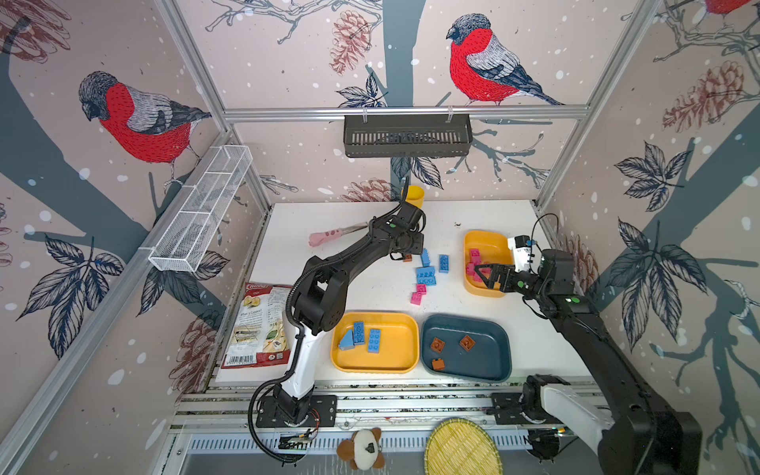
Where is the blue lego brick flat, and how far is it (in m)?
(374, 337), 0.861 m
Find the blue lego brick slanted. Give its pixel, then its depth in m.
(347, 342), 0.838 m
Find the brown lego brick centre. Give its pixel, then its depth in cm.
(467, 342), 84.5 cm
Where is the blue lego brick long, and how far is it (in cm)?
(359, 337), 85.2 cm
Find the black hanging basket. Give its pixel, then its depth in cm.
(383, 138), 109.4 cm
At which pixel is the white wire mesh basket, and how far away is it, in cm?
(230, 162), 95.5 cm
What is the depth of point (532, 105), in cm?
96.4
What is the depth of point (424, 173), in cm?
119.4
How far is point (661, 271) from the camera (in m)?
0.705
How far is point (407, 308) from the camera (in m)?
0.942
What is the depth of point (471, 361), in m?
0.815
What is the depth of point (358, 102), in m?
0.975
